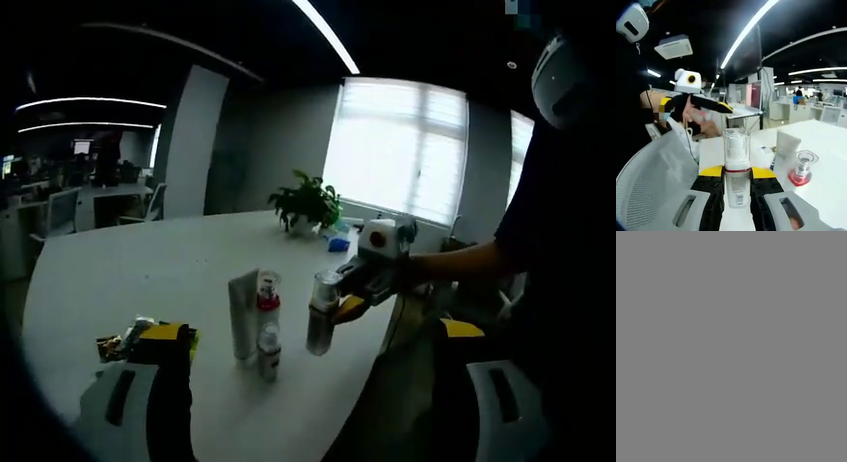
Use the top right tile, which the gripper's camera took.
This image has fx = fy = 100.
Say the depth of the tube at column 786, row 149. Answer in cm.
=> 15.8 cm
From where this photo was taken, how far away is point column 671, row 151, in cm?
=> 27.8 cm
Please tell me the depth of the white bottle at column 736, row 166 as seen from the camera. Answer in cm.
=> 9.3 cm
